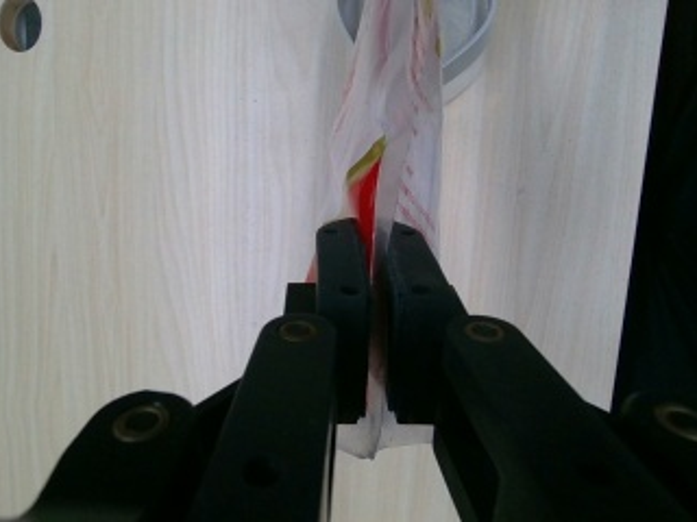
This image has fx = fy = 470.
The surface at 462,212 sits 0.351 meters from the camera.
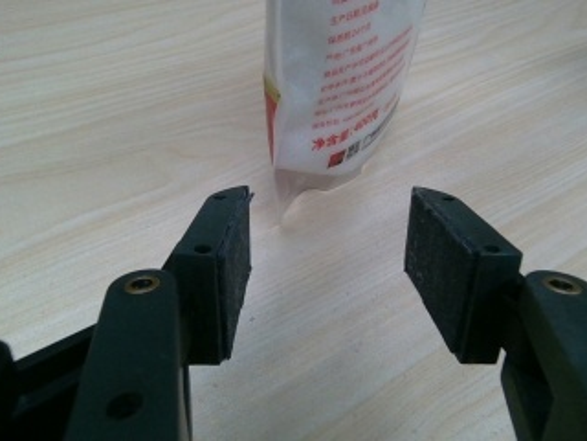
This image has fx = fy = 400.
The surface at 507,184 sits 0.199 meters from the camera.
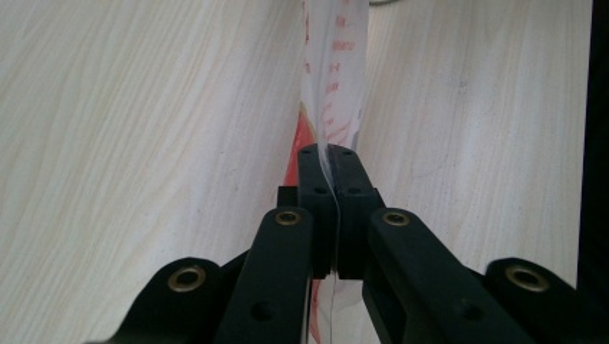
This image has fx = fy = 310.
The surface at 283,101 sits 0.222 meters from the camera.
